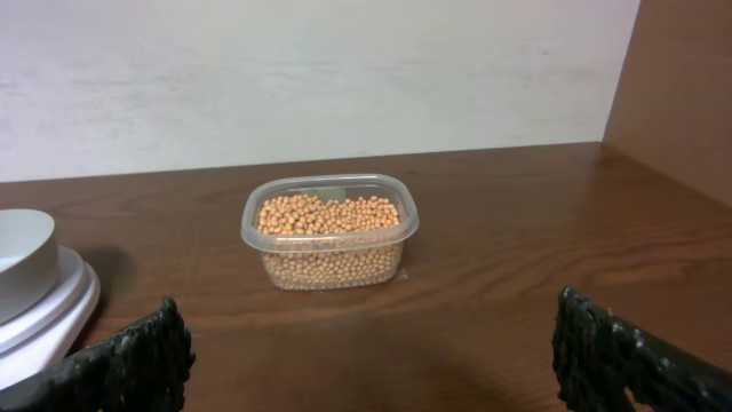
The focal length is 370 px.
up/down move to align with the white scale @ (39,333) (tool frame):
Down by 13.4 cm
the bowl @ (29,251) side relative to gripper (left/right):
Left
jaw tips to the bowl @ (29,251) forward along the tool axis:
15.9 cm
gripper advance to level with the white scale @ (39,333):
13.9 cm
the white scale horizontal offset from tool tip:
Left by 24.5 cm
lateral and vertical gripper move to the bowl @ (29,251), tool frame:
Left by 24.8 cm / down by 7.4 cm
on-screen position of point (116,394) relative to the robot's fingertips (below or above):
Below
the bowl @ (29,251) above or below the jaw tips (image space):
Above
